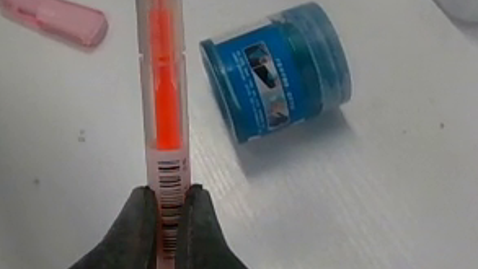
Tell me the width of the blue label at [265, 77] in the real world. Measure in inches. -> 1.4 in
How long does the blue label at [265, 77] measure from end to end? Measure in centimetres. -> 5.5 cm
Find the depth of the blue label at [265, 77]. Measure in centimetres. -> 34.6 cm
